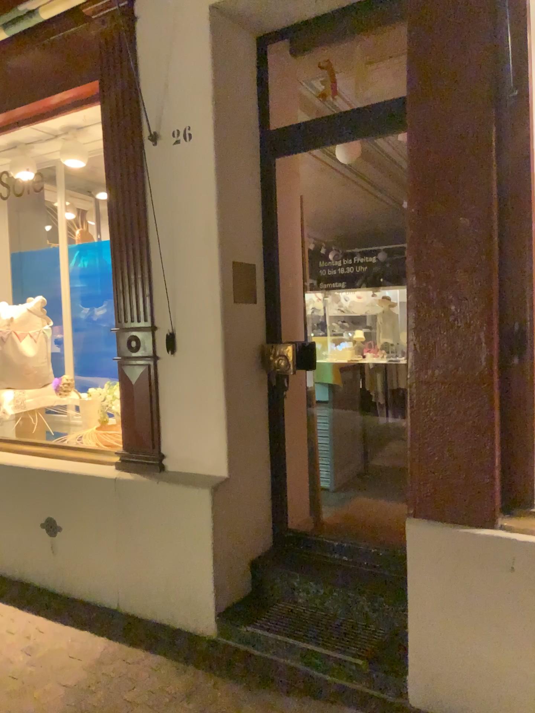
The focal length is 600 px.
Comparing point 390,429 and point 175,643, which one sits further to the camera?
point 390,429

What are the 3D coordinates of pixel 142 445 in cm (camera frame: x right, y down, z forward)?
(-65, 51, 310)

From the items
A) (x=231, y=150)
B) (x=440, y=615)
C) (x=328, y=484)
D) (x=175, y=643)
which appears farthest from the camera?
(x=328, y=484)

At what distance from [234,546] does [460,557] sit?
119 cm

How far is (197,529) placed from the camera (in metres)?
2.76

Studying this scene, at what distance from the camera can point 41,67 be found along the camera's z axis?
3.38 metres

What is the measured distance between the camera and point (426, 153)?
2154mm

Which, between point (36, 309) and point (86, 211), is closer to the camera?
point (36, 309)

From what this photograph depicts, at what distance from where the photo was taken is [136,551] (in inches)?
117

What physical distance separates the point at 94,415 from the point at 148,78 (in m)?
2.04

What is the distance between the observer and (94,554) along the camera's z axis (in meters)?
3.15

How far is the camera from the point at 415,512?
2.18 m

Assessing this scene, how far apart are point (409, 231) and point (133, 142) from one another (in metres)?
1.58

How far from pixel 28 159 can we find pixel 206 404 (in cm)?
256

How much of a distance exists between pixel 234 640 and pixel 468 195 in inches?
81.9

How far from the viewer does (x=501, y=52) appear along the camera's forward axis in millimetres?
2031

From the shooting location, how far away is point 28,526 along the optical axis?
3.45m

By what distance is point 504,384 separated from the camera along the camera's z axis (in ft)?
6.69

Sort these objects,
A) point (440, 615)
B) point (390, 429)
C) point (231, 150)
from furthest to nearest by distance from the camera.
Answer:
1. point (390, 429)
2. point (231, 150)
3. point (440, 615)

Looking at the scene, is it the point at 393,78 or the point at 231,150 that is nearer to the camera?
the point at 231,150

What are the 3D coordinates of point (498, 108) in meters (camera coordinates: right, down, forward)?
(0.80, -0.83, 2.05)

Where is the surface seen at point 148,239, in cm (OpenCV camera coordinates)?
(-60, -55, 302)

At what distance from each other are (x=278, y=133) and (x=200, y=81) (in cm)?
46
